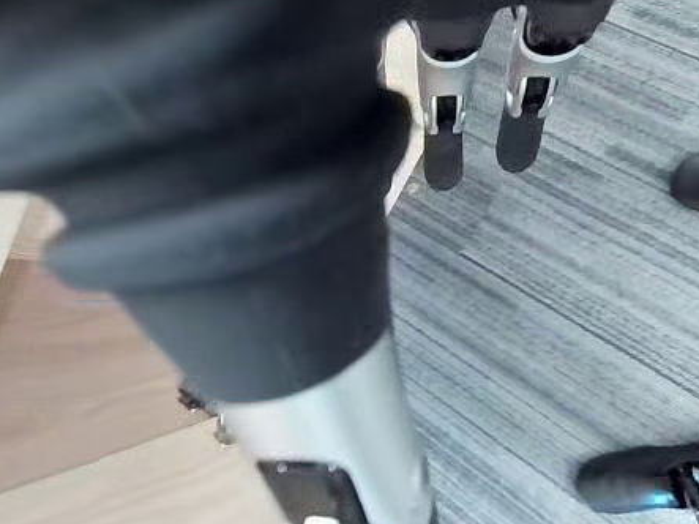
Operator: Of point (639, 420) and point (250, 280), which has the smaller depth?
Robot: Point (250, 280).
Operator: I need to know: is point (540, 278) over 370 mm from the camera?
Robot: Yes.
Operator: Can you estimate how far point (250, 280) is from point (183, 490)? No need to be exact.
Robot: 472 mm.
